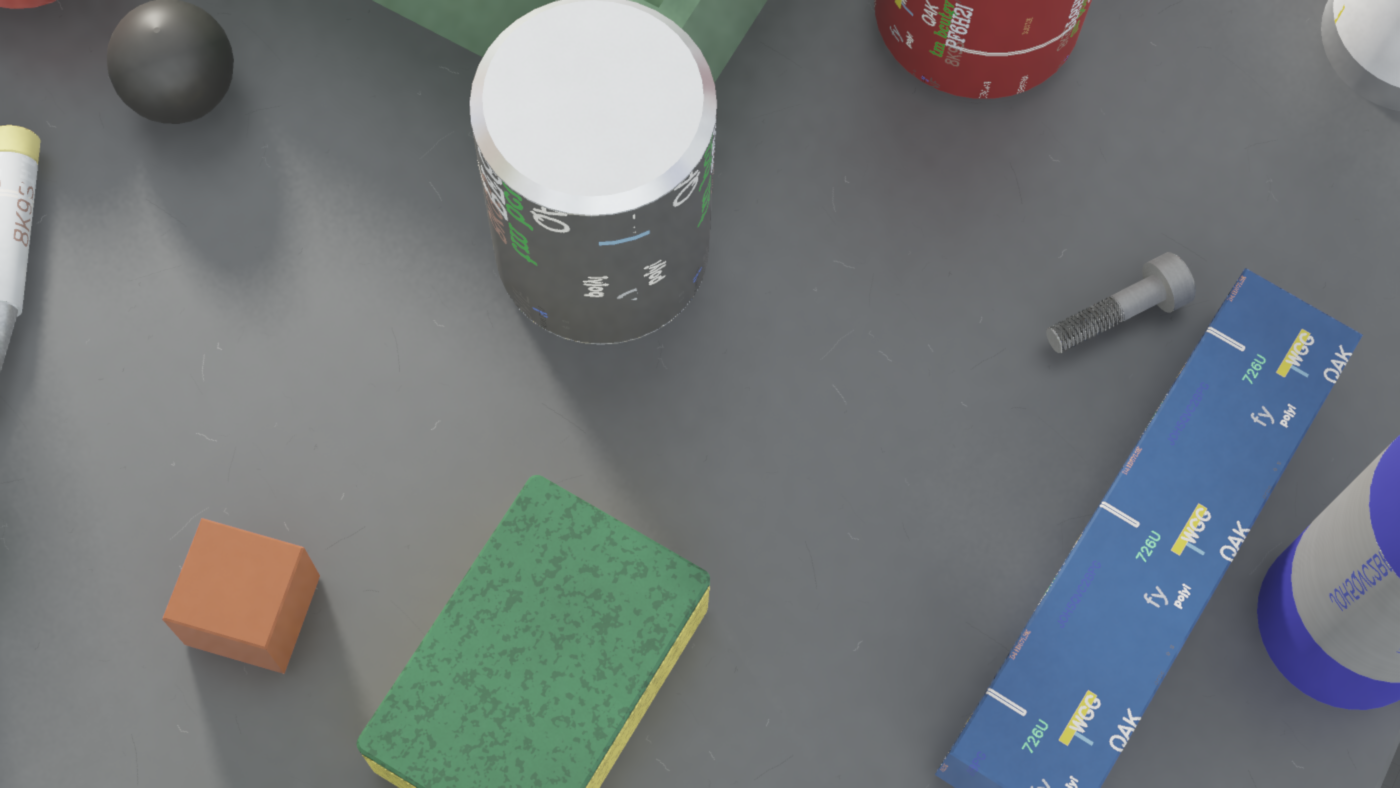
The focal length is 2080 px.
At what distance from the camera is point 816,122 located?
743 mm

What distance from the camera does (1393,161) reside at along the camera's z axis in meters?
0.742

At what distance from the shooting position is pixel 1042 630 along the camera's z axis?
64.1cm

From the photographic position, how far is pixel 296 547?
2.128 feet

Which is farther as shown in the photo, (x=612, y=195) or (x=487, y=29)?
(x=487, y=29)

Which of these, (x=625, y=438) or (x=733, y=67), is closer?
(x=625, y=438)

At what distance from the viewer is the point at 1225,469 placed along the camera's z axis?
66.0cm

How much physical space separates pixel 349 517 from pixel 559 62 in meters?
0.171

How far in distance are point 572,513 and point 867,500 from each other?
0.343 feet

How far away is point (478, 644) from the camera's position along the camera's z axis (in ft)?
2.086

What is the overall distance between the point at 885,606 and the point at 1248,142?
21.8 cm

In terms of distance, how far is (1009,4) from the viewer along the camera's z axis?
0.681 meters

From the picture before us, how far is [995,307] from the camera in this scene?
2.358ft

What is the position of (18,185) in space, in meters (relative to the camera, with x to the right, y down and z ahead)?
(-0.233, -0.071, 0.711)

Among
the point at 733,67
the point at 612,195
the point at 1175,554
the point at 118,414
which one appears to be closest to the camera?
the point at 612,195

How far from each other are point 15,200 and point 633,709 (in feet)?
0.913

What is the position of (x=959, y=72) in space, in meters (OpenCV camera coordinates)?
(0.091, -0.112, 0.726)

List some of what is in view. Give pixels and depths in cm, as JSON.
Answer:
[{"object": "can", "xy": [597, 166], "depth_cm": 61.3}, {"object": "box", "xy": [1155, 547], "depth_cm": 65.1}]
